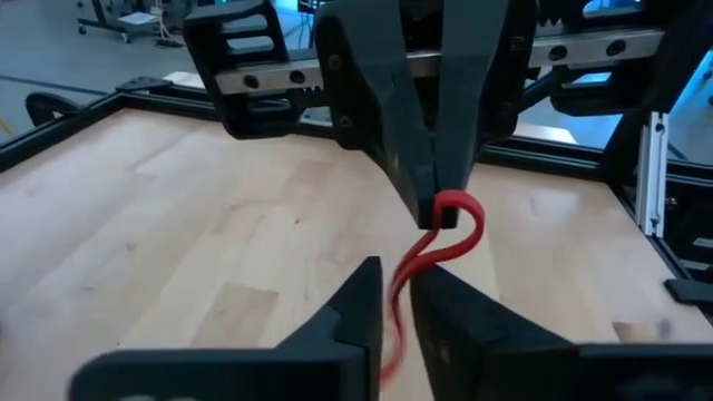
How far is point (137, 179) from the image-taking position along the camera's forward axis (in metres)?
0.404

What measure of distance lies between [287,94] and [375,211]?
0.246 m

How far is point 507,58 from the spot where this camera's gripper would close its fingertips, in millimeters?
82

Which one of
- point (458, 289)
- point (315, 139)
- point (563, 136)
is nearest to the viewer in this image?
point (458, 289)

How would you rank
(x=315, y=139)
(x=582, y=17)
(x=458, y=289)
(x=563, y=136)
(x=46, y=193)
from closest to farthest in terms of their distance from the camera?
1. (x=458, y=289)
2. (x=582, y=17)
3. (x=46, y=193)
4. (x=315, y=139)
5. (x=563, y=136)

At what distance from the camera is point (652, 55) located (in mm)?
134

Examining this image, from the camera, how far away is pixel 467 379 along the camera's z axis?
6.4cm

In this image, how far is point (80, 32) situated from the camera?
145.09 inches

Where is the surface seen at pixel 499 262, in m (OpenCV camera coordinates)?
(0.137, 0.057, 0.351)

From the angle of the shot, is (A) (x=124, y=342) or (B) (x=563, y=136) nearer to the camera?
(A) (x=124, y=342)

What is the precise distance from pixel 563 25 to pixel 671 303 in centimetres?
32.2

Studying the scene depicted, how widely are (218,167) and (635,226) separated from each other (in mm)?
499

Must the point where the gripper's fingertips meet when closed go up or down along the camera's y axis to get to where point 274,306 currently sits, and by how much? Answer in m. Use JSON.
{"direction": "down", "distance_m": 0.063}

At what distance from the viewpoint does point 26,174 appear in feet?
1.295

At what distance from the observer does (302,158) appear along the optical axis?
0.475m

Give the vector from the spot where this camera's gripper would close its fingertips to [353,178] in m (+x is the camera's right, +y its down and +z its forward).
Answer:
(-0.017, -0.050, 0.336)

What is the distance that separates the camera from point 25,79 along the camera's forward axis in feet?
8.763

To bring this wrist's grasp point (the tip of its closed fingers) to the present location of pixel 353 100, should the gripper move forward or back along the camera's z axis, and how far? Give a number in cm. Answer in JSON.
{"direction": "forward", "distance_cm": 2.9}

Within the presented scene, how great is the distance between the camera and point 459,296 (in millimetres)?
77

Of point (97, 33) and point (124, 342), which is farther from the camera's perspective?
point (97, 33)

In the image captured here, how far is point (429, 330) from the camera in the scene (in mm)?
85

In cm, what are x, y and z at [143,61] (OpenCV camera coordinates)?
(-193.2, -127.4, 319.5)

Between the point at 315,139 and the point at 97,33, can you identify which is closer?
the point at 315,139

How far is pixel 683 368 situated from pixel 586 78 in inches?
6.10

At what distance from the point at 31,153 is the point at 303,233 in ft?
1.144

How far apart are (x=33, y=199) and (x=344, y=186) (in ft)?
1.052

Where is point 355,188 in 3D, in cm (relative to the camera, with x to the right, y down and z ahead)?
(-0.4, -1.8, 42.8)
